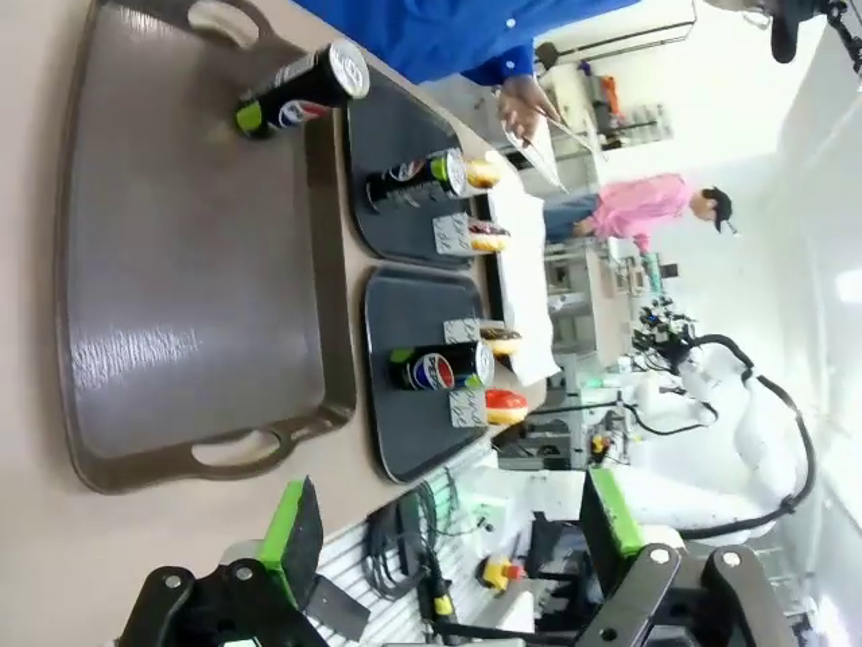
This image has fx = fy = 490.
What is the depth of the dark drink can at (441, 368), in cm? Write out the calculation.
Real span ≈ 5.0 cm
Edge pixels: (440, 344), (443, 389)
Span in the image = √((443 − 440)² + (389 − 344)²) = 45 px
Depth = focal length × real span / span in the image = 490 × 5.0 / 45 = 54.4 cm
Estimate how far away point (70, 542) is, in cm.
22.4
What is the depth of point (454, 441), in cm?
68.7
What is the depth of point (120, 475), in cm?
26.0
